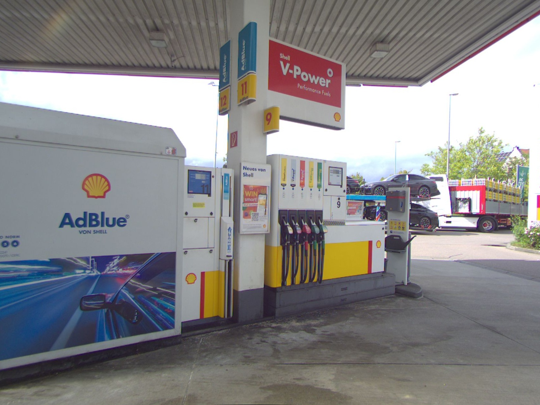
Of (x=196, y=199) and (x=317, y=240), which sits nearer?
(x=196, y=199)

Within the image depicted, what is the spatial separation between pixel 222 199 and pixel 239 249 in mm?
660

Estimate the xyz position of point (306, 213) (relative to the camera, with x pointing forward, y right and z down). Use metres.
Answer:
(4.71, 0.51, 0.15)

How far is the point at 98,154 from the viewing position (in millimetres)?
3075

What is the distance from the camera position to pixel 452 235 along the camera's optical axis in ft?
64.3

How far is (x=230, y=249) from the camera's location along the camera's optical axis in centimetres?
431

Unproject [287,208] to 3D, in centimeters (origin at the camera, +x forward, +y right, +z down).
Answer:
(454, 23, 8)

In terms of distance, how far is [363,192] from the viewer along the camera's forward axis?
2068 centimetres

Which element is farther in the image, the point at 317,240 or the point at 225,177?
the point at 317,240

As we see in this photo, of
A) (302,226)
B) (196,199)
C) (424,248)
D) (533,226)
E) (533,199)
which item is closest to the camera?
(196,199)

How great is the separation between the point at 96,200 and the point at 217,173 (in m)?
1.41

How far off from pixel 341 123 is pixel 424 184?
719 inches

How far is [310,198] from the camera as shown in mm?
4824

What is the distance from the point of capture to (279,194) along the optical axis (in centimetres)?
449

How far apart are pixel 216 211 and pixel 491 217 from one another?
2568 centimetres

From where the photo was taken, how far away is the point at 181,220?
12.2ft

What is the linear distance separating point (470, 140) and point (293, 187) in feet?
225

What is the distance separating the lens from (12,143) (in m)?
2.72

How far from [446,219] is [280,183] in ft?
76.6

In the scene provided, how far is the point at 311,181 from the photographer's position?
15.9ft

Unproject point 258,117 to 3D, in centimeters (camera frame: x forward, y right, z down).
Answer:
(434, -15, -106)

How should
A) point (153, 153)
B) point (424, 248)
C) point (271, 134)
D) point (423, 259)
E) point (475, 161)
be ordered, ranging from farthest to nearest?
1. point (475, 161)
2. point (424, 248)
3. point (423, 259)
4. point (271, 134)
5. point (153, 153)

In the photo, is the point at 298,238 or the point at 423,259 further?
the point at 423,259
